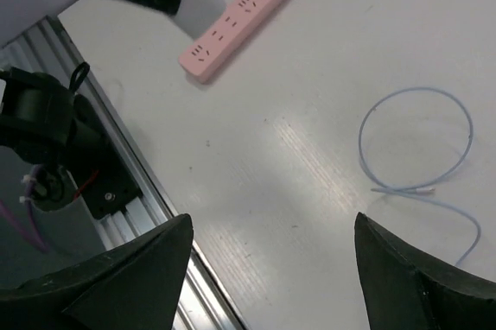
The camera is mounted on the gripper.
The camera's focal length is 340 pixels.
The plug seen at (430, 190) within 64cm of the fingers' ends? (yes/no)
Yes.

How far forward of the tool tip is the pink strip seen at (238, 28), along the tool axis? Report lengths in cm. Just the number.
38.8

How much left-right adjustment before the fingers are lined up with the pink strip seen at (238, 28)? Report lengths in cm. Just the number. Use signs: + is right.
-6.2

